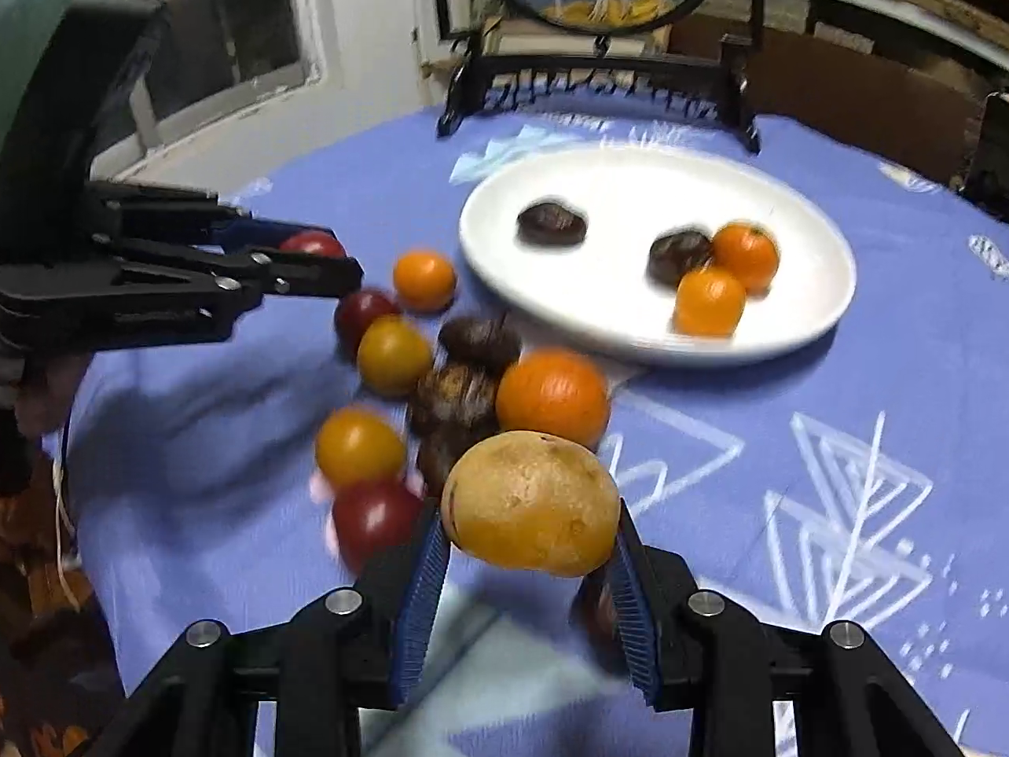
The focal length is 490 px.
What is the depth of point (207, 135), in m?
0.95
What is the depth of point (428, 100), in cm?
139.8
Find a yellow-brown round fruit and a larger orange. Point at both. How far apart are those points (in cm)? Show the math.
Yellow-brown round fruit: at (526, 501), depth ≈ 9.6 cm
Larger orange: at (552, 391), depth ≈ 18.1 cm
Gap in the image plane ≈ 2.4 cm
Depth gap = 18.1 − 9.6 = 8.5 cm
Total distance = √(gap in the image plane² + depth gap²) = √(2.4² + 8.5²) = 8.8 cm
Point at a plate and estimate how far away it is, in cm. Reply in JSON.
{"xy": [635, 192], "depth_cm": 35.7}
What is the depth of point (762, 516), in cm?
17.7
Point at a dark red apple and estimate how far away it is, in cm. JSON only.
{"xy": [373, 515], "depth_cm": 15.2}
